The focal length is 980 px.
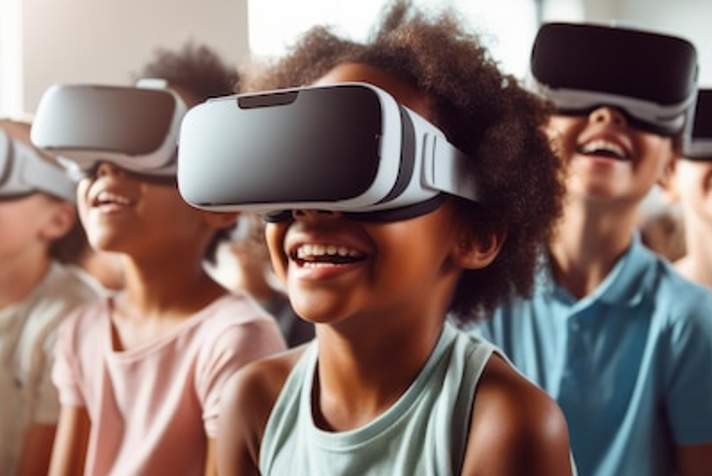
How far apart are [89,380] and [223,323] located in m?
0.12

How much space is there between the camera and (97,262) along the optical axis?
88 cm

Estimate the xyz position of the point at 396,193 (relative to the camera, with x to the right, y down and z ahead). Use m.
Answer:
(0.02, -0.02, 0.48)

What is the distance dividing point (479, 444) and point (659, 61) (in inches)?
14.0

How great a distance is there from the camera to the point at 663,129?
741mm

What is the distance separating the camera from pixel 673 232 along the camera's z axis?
101 cm

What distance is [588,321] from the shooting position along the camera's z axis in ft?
2.41

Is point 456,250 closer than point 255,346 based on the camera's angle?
Yes

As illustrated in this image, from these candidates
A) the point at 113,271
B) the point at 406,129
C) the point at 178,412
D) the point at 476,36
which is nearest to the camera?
the point at 406,129

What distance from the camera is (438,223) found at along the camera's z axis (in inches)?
21.1

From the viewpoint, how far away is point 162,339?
73 cm

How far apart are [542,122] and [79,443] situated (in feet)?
1.43

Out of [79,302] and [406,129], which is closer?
[406,129]

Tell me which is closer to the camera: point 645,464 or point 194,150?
point 194,150

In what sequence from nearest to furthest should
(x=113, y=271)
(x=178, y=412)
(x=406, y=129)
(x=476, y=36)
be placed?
1. (x=406, y=129)
2. (x=476, y=36)
3. (x=178, y=412)
4. (x=113, y=271)

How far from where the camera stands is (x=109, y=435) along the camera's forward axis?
2.44ft

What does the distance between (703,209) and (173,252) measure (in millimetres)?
502

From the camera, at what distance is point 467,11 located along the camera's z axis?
0.60 meters

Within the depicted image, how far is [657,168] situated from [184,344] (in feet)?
1.26

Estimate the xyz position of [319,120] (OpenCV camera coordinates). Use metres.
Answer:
(-0.02, -0.06, 0.46)

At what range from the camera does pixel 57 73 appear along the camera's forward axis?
1163mm

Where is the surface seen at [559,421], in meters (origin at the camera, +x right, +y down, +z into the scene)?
(0.11, 0.10, 0.52)

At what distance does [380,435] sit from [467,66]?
212 millimetres
